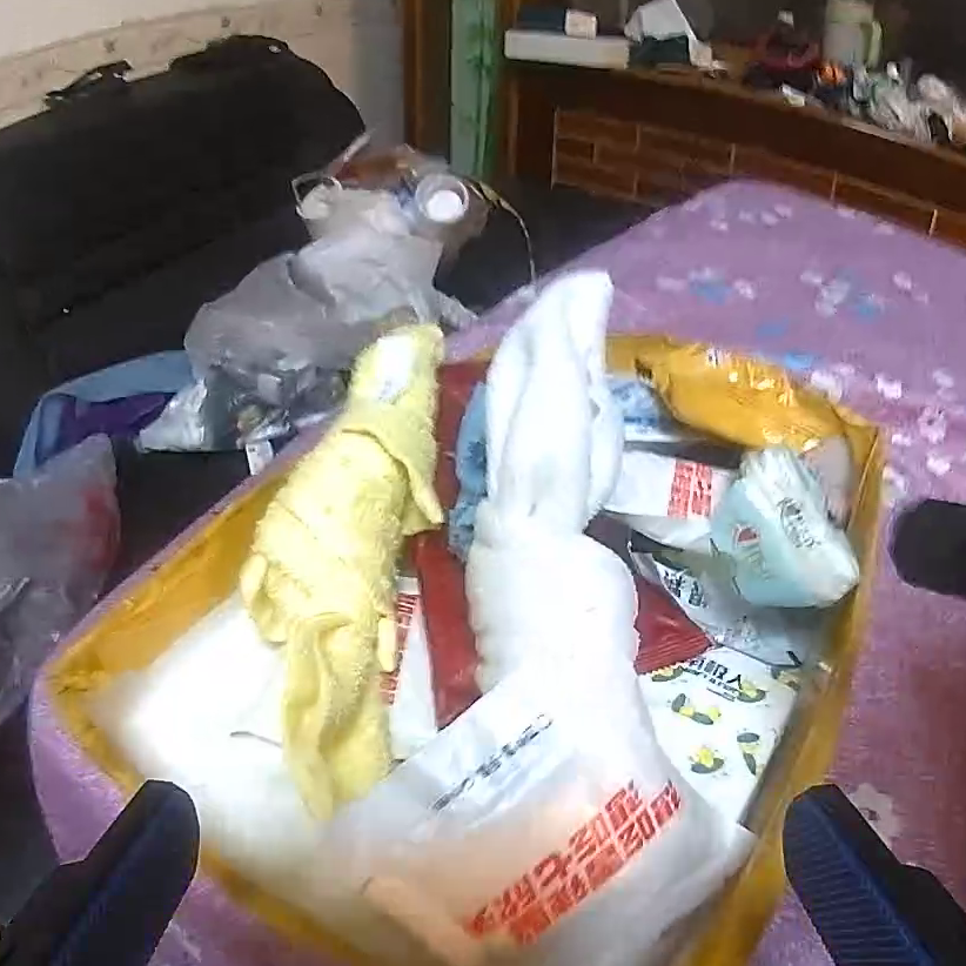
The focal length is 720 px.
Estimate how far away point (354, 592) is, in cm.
20.3
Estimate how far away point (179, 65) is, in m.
1.020
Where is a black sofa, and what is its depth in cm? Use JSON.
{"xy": [56, 214], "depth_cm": 81.7}
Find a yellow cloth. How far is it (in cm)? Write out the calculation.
Location: (350, 567)
Edge pixels: (250, 545), (397, 576)
Size in the image = √((397 - 250)² + (576 - 545)²) = 150 px
Actual size ≈ 4.5 cm
Distance from the camera = focal length · actual size / size in the image = 720 · 4.5 / 150 = 21.6 cm
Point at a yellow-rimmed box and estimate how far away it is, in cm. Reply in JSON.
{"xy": [838, 709], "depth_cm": 17.8}
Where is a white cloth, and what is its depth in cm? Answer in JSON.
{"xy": [550, 473], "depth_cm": 18.3}
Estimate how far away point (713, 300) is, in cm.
46.8
